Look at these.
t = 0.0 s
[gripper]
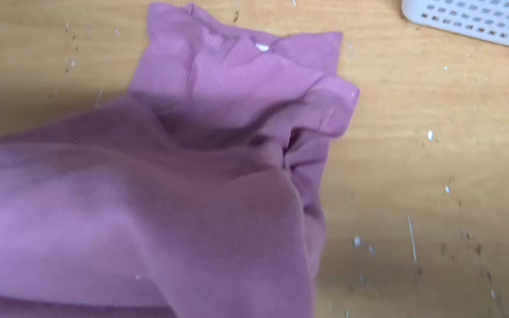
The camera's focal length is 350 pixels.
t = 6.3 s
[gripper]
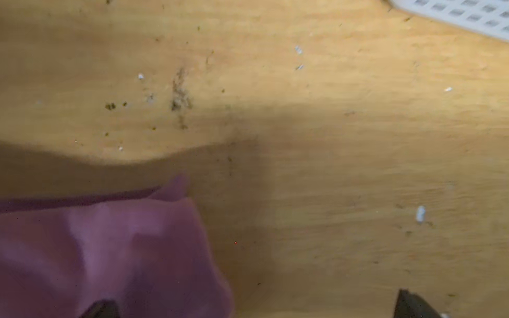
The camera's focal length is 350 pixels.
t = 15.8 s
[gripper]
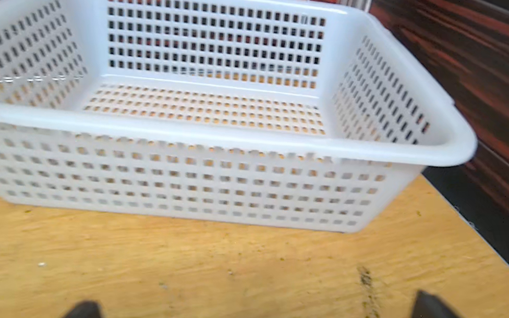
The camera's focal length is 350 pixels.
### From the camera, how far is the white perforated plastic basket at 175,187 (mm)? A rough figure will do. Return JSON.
{"answer_mm": 232}

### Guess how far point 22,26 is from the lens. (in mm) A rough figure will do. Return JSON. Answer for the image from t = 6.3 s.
{"answer_mm": 191}

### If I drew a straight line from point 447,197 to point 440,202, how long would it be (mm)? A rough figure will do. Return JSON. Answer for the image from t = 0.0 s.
{"answer_mm": 8}

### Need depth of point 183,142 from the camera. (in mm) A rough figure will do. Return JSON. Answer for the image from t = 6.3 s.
{"answer_mm": 185}

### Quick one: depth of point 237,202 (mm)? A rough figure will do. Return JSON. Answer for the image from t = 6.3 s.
{"answer_mm": 181}

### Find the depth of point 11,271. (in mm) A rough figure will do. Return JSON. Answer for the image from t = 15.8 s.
{"answer_mm": 224}

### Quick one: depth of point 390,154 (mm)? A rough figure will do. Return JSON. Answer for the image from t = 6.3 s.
{"answer_mm": 197}

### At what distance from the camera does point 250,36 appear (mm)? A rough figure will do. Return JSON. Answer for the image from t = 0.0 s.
{"answer_mm": 333}

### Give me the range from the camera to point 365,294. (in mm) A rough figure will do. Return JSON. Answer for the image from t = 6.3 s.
{"answer_mm": 178}

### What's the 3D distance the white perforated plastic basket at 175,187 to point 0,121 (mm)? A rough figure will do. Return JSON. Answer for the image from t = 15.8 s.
{"answer_mm": 103}

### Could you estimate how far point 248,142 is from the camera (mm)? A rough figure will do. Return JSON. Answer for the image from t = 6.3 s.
{"answer_mm": 189}

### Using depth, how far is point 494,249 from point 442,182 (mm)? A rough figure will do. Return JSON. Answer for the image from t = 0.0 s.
{"answer_mm": 54}

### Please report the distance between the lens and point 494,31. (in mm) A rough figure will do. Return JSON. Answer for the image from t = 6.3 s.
{"answer_mm": 206}

